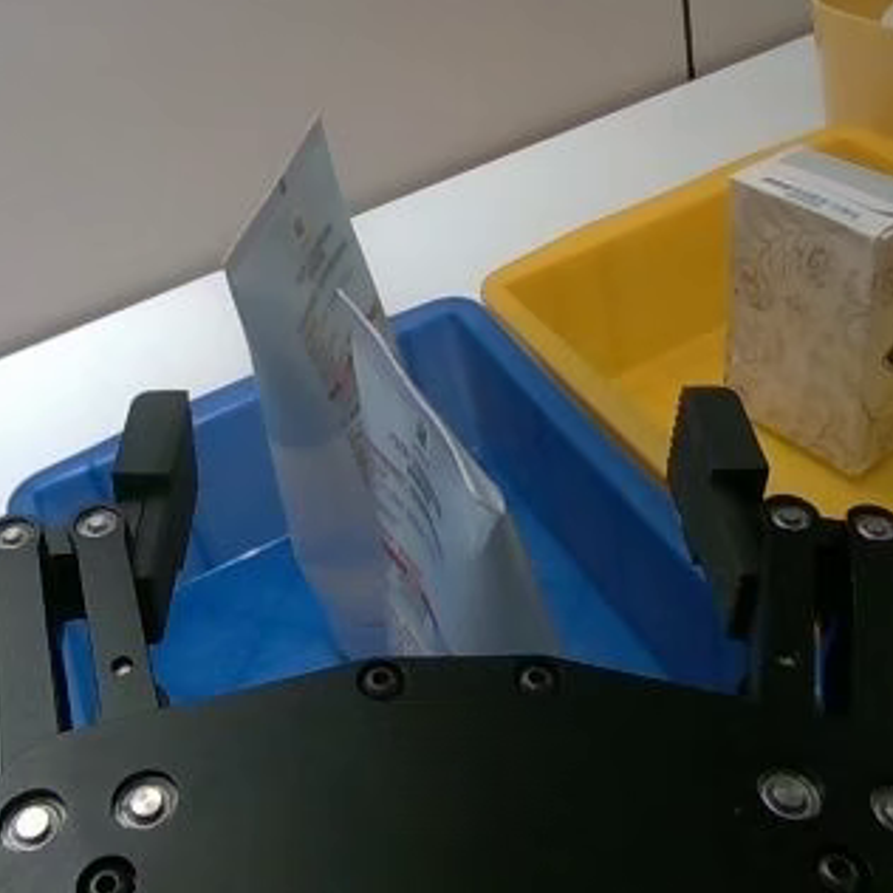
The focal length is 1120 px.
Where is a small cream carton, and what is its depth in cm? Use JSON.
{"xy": [837, 306], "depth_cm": 35.5}
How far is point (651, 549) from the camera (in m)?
0.301
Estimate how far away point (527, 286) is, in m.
0.407
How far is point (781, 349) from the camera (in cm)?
38.6
